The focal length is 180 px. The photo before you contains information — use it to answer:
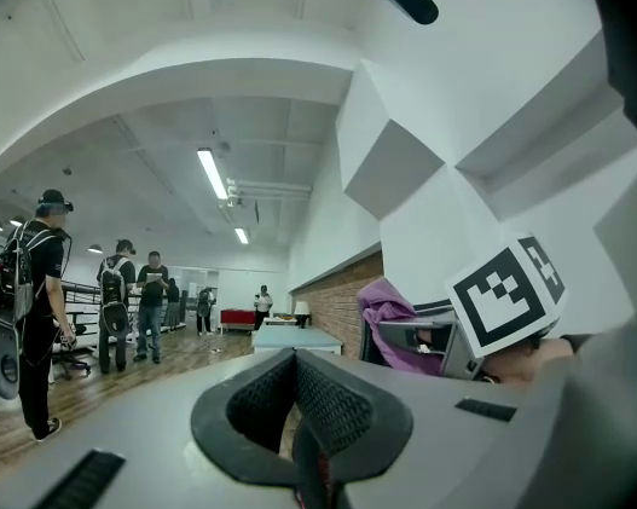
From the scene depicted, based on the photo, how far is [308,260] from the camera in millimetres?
2700

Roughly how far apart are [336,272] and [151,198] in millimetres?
4307

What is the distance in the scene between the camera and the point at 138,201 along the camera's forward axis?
2.931 m

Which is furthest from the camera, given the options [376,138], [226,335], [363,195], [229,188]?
[226,335]

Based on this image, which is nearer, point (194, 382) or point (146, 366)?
point (194, 382)

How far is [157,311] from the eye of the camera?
7.116 feet

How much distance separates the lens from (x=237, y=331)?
480.3 cm

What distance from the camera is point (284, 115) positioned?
186.9 cm

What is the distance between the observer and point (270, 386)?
0.077 metres

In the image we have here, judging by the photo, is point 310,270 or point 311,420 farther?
point 310,270

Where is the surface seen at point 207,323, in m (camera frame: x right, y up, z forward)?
(-3.068, -1.930, 4.305)

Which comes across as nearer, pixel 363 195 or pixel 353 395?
pixel 353 395

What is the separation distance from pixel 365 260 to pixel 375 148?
0.898m

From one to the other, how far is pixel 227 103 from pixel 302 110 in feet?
2.885

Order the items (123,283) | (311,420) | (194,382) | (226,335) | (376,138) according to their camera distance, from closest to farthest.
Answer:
(194,382) → (311,420) → (376,138) → (123,283) → (226,335)

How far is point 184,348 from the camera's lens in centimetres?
288.0

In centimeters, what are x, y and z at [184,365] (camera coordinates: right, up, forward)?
(-207.2, -176.4, 211.7)

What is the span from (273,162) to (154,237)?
4488mm

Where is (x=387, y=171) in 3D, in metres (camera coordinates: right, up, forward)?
(0.247, 0.294, 0.611)

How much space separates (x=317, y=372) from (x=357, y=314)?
1434 millimetres

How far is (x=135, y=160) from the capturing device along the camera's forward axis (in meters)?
2.009

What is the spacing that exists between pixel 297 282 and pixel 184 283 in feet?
12.250

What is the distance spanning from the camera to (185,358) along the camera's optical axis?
2423 millimetres
